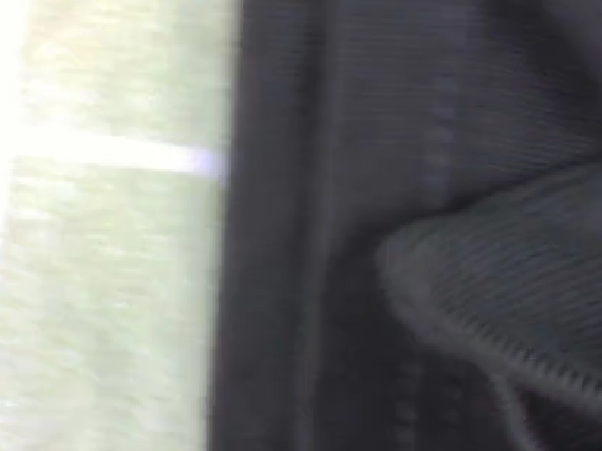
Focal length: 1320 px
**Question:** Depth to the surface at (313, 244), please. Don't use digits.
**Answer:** Fourteen centimetres.

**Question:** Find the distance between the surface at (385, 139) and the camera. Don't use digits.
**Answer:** Fourteen centimetres.

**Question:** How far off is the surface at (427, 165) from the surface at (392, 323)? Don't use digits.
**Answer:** Two centimetres.

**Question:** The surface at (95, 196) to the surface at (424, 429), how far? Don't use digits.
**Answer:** Four centimetres.

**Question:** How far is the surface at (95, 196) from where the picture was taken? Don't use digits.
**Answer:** Thirteen centimetres.

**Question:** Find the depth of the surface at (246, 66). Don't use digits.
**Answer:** Fourteen centimetres.

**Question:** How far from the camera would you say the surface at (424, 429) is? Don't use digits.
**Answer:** Fourteen centimetres.

